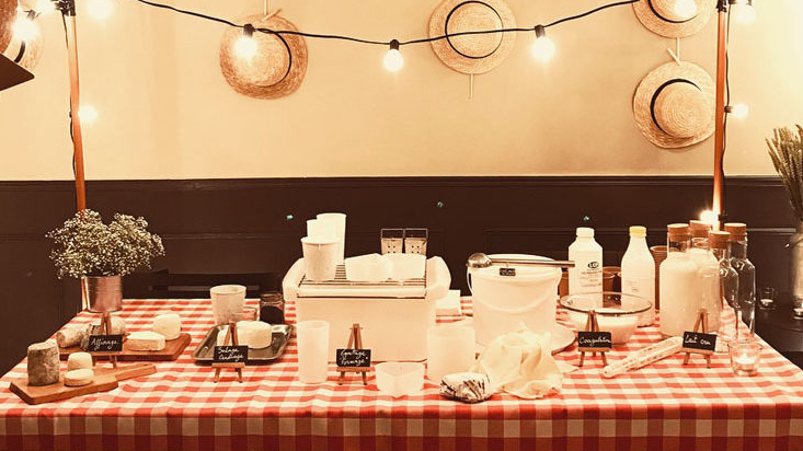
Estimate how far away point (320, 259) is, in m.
2.236
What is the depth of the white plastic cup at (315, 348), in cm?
207.6
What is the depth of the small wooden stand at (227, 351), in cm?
213.5
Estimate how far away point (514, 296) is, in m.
2.277
